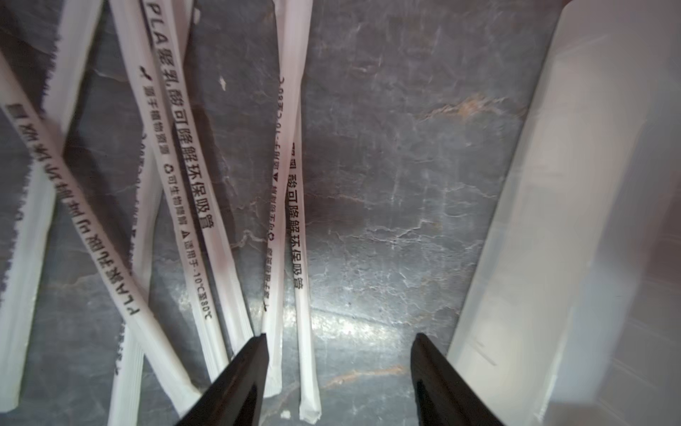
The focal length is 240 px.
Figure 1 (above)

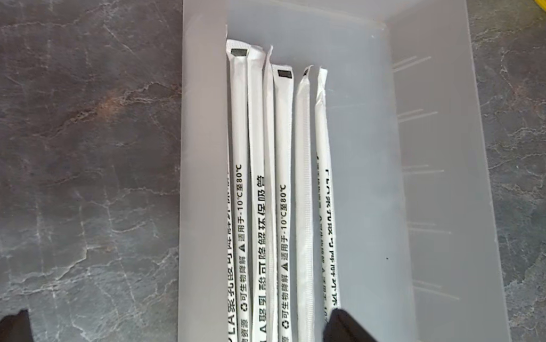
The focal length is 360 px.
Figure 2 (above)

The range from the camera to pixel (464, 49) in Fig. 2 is 10.1 inches.
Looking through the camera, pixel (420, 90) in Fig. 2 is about 11.0 inches away.
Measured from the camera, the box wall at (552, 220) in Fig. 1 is 5.1 inches away.
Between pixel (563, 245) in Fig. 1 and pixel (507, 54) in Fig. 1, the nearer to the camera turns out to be pixel (563, 245) in Fig. 1.
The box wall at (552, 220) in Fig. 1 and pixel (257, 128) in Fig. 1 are 6.5 inches apart.
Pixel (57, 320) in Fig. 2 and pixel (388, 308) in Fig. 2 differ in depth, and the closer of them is pixel (57, 320) in Fig. 2.
